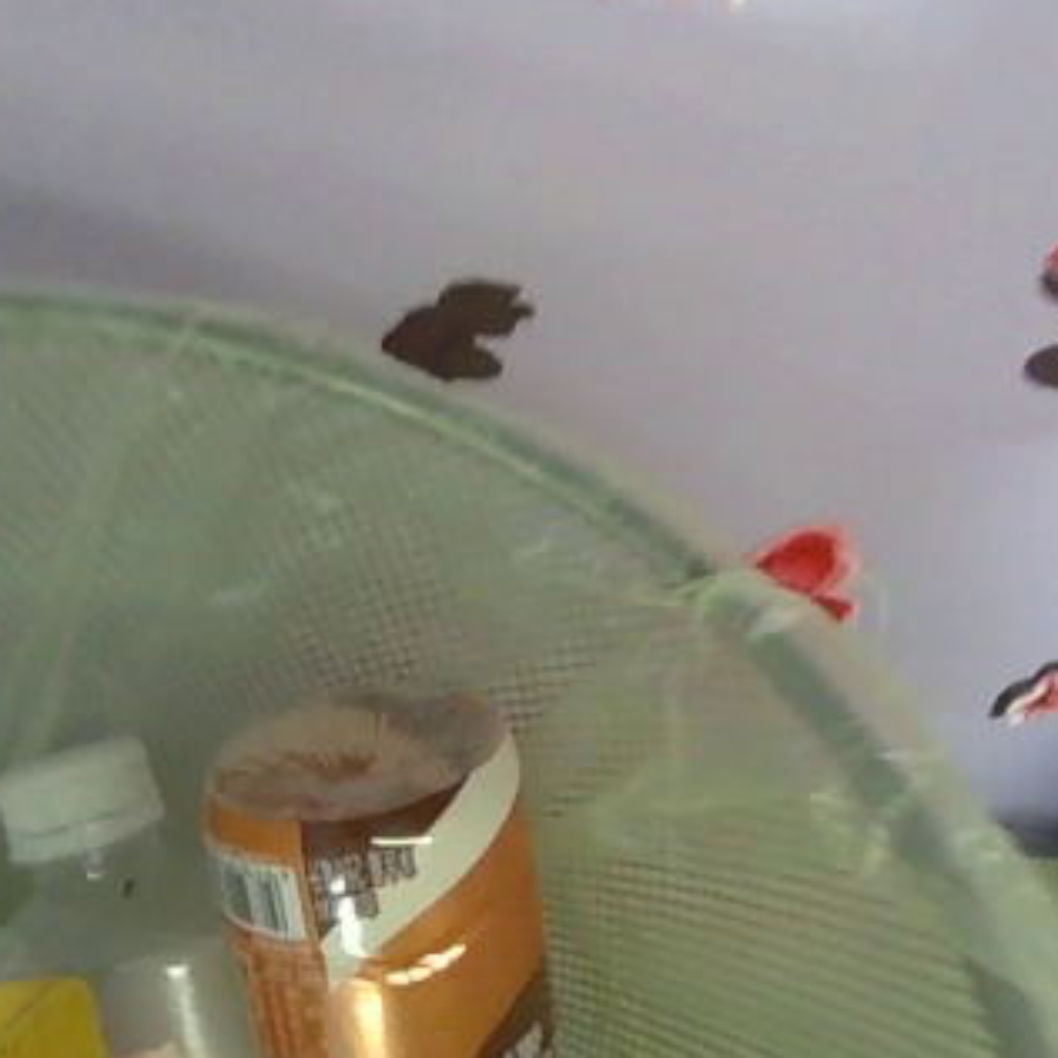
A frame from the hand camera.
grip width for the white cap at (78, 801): 20mm.
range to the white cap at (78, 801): 265mm.
